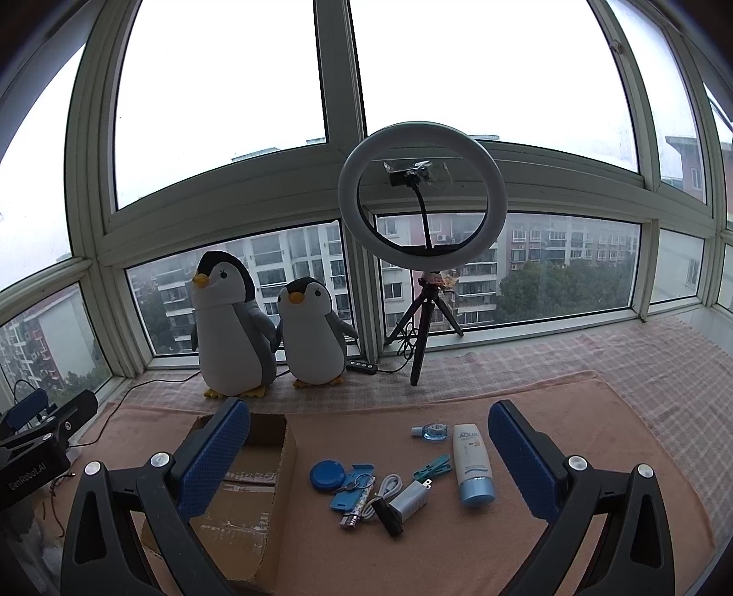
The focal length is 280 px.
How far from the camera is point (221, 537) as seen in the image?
246 mm

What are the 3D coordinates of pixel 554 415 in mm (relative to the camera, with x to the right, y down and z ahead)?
(322, 168, 391)

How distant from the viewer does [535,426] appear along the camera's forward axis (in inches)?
15.05

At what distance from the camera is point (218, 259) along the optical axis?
500 millimetres

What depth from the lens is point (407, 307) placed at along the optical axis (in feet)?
2.124

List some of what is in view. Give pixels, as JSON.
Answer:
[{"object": "white ring light", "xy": [423, 195]}]

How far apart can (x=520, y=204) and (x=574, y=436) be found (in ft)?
1.526

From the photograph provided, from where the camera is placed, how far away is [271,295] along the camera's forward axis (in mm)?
625

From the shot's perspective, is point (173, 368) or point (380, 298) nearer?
point (380, 298)

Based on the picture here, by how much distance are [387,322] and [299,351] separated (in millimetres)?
221

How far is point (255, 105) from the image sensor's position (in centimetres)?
42.5

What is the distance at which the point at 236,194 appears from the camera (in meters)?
0.472

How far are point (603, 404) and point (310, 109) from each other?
0.798 metres

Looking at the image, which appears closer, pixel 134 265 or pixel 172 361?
pixel 134 265

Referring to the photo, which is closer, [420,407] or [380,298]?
[420,407]

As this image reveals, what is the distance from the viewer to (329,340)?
21.10 inches

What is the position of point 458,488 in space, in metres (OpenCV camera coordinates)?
(0.120, 0.225, 0.314)

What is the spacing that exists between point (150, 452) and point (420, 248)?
2.096 ft
